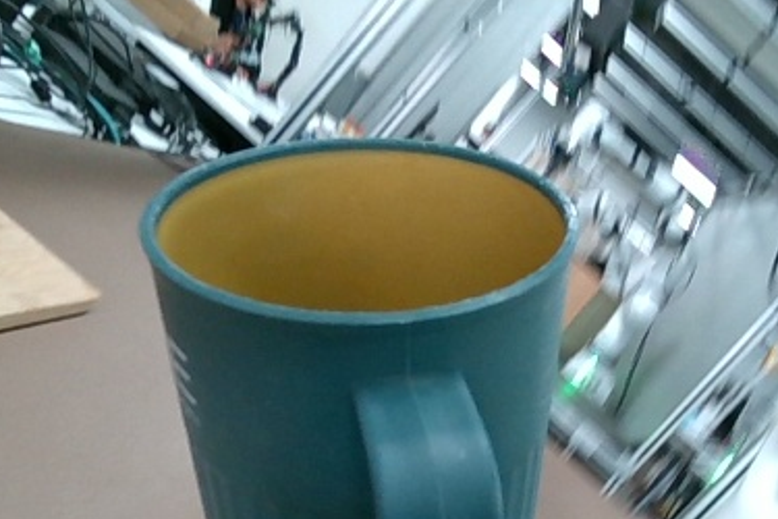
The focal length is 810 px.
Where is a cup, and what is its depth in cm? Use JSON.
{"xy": [362, 293], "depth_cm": 19.1}
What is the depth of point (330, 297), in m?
0.189
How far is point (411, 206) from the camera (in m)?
0.187
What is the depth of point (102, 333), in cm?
67.4
